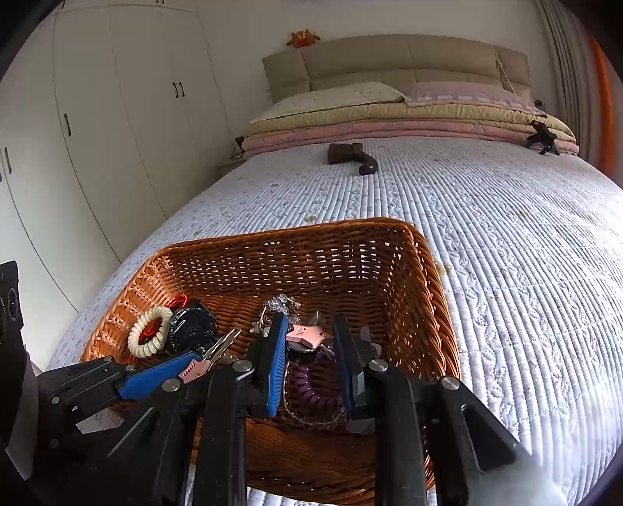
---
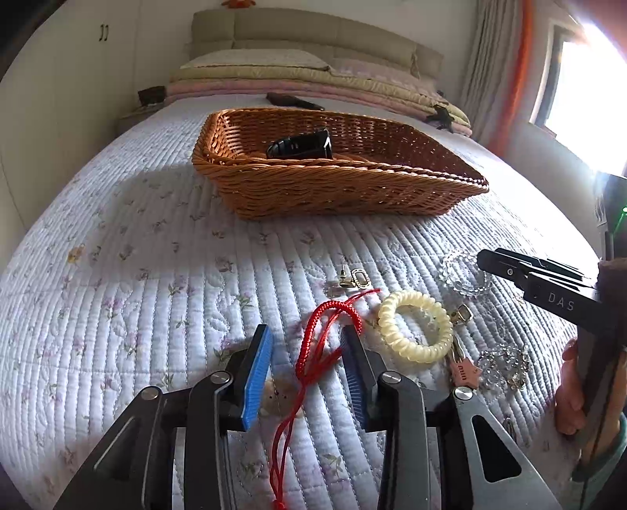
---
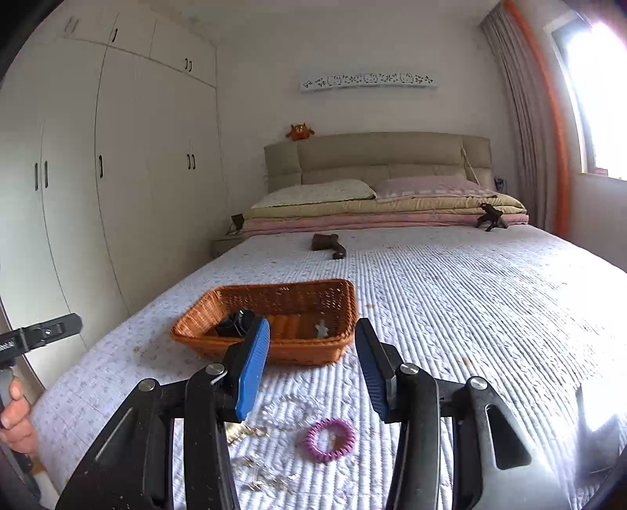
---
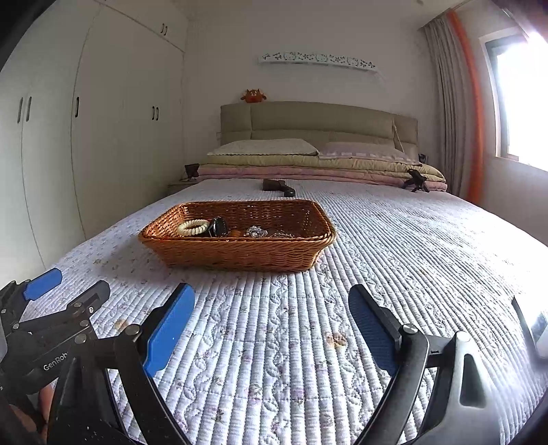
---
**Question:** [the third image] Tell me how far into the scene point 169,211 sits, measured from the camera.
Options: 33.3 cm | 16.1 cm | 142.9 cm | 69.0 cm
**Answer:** 142.9 cm

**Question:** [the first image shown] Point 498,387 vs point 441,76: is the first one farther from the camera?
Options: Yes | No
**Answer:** No

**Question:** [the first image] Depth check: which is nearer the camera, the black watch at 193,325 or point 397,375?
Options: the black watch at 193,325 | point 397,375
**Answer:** point 397,375

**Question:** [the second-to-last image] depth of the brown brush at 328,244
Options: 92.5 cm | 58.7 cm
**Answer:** 92.5 cm

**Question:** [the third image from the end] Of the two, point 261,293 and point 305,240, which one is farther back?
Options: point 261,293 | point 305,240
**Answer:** point 305,240

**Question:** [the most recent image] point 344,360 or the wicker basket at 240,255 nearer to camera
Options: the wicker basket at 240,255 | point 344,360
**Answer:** point 344,360

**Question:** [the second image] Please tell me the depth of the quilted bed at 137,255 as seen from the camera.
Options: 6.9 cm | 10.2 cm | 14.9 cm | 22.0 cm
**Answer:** 14.9 cm

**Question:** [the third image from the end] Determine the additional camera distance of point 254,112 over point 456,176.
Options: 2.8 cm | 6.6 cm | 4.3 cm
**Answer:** 6.6 cm

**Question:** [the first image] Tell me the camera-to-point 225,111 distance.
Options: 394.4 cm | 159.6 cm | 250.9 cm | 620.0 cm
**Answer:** 159.6 cm

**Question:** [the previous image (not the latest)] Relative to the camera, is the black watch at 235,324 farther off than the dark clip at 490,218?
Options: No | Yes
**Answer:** No

